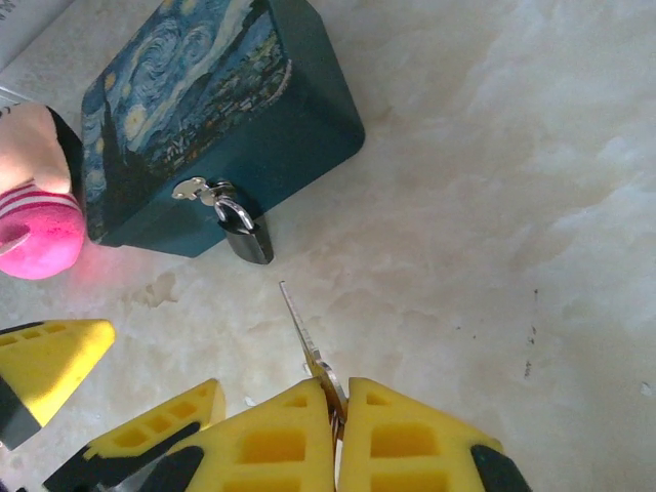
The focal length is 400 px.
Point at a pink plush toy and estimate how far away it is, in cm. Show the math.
Position in the image: (42, 220)
Edge pixels: (42, 106), (42, 278)
Span in the image = 278 - 106 = 172 px
Actual span ≈ 16.7 cm
Depth = focal length * actual span / span in the image = 400 * 16.7 / 172 = 38.8 cm
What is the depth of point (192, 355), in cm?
29.1
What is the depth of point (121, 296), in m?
0.36
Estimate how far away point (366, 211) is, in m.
0.23
